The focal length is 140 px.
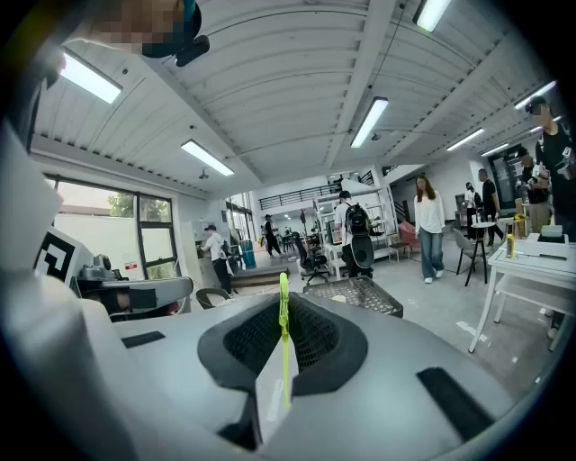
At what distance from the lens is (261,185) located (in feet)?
12.536

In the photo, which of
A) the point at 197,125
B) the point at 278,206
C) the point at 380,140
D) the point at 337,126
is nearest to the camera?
the point at 197,125

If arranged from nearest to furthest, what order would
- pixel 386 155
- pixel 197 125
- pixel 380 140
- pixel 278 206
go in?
pixel 197 125, pixel 380 140, pixel 386 155, pixel 278 206

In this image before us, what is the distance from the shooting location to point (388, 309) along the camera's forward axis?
2.113ft

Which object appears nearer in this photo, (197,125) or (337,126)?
(197,125)

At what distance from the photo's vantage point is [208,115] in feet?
4.274

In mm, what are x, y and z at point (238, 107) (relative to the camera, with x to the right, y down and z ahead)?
(-643, -1549, 1342)

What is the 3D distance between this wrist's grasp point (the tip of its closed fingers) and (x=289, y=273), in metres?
3.687

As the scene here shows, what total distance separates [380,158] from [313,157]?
2157 millimetres

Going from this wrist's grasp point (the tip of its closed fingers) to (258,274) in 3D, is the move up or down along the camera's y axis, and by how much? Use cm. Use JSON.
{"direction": "down", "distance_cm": 120.4}

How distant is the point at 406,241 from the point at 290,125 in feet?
11.762

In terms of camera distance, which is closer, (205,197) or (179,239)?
(179,239)

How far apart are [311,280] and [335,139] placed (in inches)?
118.56

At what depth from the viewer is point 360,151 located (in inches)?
118.66

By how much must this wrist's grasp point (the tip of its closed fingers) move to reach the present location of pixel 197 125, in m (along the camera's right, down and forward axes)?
(-1.232, -1.459, 1.280)

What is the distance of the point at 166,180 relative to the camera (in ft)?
7.887

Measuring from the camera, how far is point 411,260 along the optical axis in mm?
2462

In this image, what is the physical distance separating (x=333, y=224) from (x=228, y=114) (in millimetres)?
2498

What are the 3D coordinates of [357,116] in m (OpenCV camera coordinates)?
(1.179, -1.904, 1.776)

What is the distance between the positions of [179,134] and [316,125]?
7.108 feet

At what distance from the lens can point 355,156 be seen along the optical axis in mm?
3239

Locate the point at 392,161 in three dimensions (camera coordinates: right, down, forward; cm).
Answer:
(319.1, -204.5, 330.8)

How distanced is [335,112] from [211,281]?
13.977ft

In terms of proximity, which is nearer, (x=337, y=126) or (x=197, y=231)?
(x=337, y=126)

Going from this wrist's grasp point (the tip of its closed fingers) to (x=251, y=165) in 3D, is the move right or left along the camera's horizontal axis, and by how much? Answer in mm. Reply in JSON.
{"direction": "left", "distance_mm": 839}

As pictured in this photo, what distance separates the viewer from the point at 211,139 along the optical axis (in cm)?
176.0

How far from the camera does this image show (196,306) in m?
2.082
